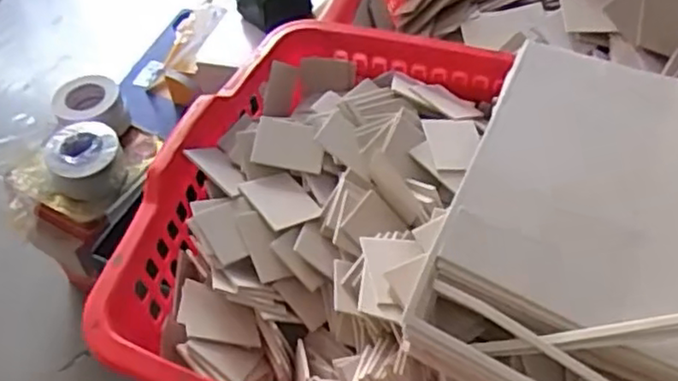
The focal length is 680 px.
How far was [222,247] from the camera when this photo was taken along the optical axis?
47.8cm

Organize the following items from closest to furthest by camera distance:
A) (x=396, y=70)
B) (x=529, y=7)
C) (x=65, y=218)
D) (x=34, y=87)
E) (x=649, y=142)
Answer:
(x=649, y=142)
(x=396, y=70)
(x=529, y=7)
(x=65, y=218)
(x=34, y=87)

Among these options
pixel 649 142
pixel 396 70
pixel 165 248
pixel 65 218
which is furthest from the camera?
pixel 65 218

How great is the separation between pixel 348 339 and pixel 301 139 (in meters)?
0.157

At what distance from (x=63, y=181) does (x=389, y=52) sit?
33.59 inches

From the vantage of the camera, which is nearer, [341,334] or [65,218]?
[341,334]

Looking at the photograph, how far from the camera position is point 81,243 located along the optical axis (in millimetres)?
1263

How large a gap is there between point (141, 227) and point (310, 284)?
12.6 cm

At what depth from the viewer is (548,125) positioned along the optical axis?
1.472 feet

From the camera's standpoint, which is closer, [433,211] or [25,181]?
[433,211]

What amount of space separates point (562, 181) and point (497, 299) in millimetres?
97

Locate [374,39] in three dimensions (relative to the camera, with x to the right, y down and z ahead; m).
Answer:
(0.032, -0.132, 0.600)

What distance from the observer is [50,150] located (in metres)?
1.236

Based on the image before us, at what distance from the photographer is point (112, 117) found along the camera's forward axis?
4.495 feet

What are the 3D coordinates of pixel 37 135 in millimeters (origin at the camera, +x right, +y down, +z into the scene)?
(-556, -101, 1256)

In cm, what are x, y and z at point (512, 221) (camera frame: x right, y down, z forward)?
(10.6, 1.9, 41.4)

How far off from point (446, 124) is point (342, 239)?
14.1 centimetres

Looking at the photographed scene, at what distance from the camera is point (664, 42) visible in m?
0.689

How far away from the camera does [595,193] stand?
1.399 ft

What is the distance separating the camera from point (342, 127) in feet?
1.763

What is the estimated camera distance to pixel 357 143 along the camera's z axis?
1.699ft

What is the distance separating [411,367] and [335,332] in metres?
0.082

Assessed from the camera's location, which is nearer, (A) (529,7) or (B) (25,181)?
(A) (529,7)
